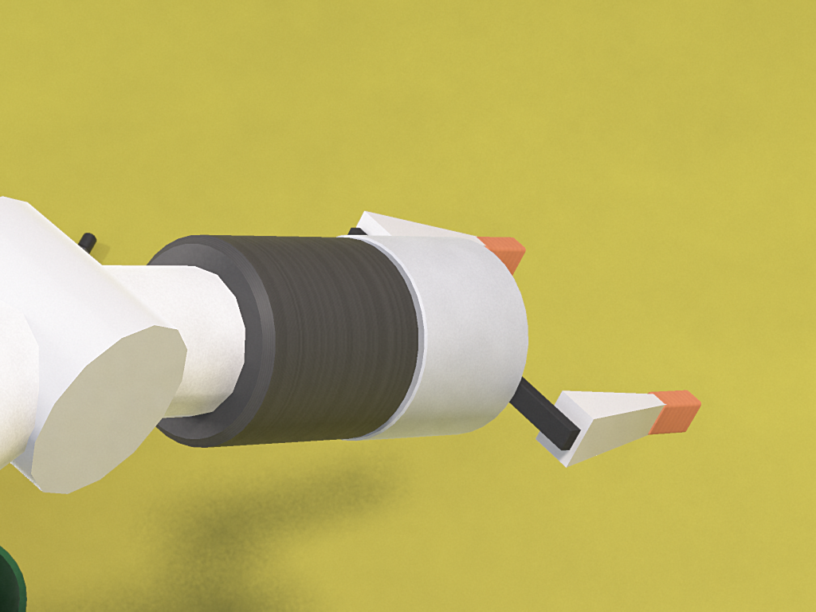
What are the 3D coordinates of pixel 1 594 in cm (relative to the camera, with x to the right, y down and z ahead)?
(-17.7, 12.6, 124.5)

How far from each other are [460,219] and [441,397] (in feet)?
1.478

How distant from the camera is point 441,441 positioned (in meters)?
1.376

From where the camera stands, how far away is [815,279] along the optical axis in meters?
1.440

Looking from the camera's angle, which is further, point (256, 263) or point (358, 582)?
point (358, 582)

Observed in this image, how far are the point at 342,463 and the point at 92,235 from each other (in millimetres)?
181

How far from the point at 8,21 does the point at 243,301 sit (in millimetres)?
621

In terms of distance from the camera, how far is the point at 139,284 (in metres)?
0.920

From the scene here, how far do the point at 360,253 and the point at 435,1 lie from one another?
1.862 ft

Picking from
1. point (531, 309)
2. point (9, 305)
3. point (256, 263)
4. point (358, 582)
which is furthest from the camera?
point (531, 309)

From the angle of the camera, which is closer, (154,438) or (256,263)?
(256,263)

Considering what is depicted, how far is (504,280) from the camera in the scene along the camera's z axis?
1.039m

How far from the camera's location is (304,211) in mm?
1457

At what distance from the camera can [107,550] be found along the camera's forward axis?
133.5cm

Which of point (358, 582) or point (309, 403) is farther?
point (358, 582)

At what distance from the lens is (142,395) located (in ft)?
2.965

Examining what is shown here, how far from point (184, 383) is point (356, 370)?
0.230 feet

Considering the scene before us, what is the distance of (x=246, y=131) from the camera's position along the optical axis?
4.878 feet

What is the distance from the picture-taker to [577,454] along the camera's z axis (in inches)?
40.86

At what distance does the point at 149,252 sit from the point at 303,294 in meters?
0.493

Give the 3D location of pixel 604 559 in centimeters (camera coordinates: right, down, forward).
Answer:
(9.2, 11.8, 134.0)

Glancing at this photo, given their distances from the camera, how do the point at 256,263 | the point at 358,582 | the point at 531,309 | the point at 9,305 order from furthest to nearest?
the point at 531,309
the point at 358,582
the point at 256,263
the point at 9,305

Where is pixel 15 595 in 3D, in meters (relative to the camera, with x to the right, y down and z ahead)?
(-0.168, 0.124, 1.227)
